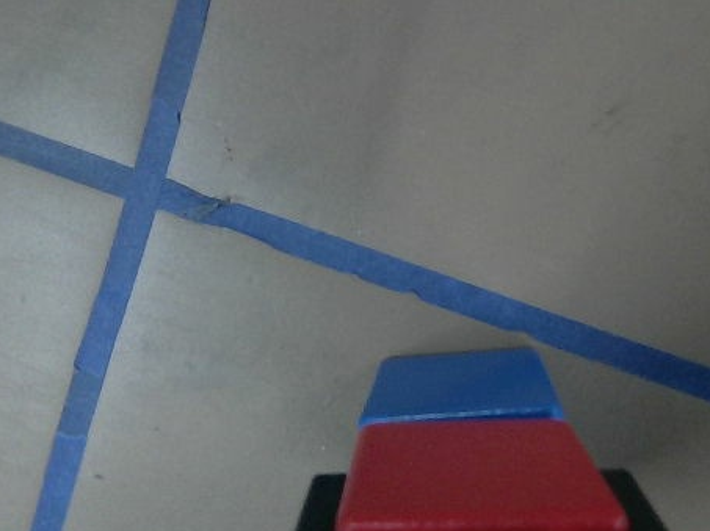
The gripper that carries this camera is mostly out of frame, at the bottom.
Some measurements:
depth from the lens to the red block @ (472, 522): 12.5 centimetres
